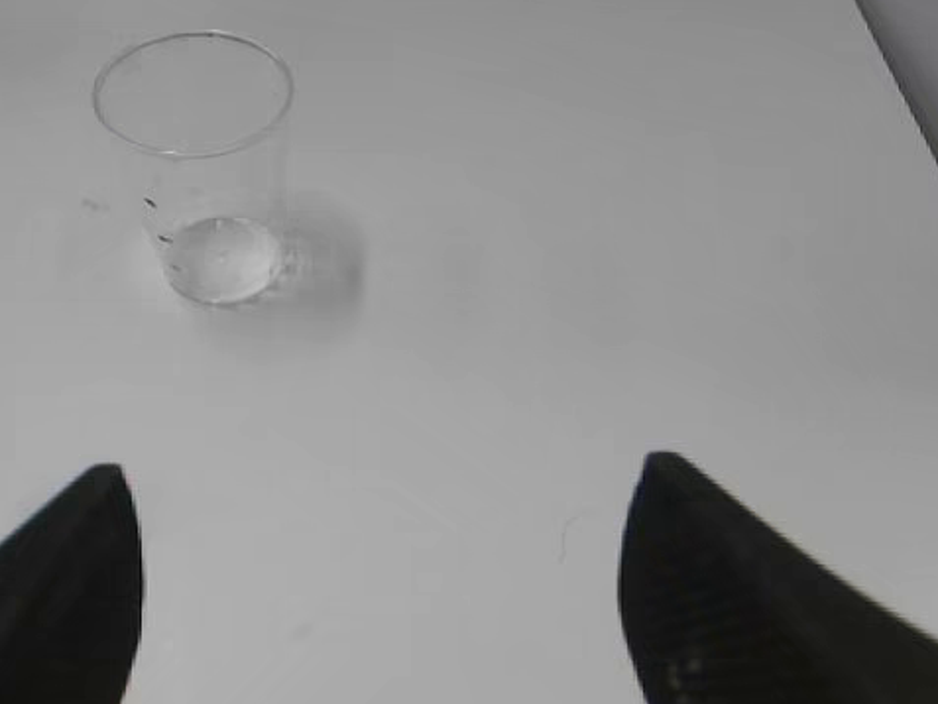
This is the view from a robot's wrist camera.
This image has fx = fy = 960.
A grasp on the cup requires a jaw opening of about 5.8 cm.
Lengthwise, the cup comes in at around 10.5 cm.
In camera coordinates, the cup has a depth of 33.2 cm.
